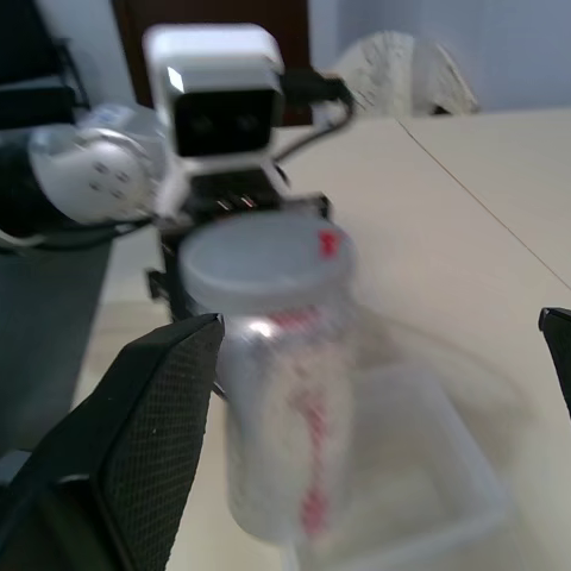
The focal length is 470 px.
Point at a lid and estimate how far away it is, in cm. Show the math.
Position in the image: (251, 264)
Endpoints: (181, 273), (352, 251)
Apparent size = sqrt((352 - 181)^2 + (273 - 251)^2) = 172 px
Real size ≈ 5.1 cm
Distance = focal length * real size / apparent size = 470 * 5.1 / 172 = 13.9 cm
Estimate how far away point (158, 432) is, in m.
0.069
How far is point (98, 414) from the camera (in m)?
0.062
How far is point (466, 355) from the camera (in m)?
0.362
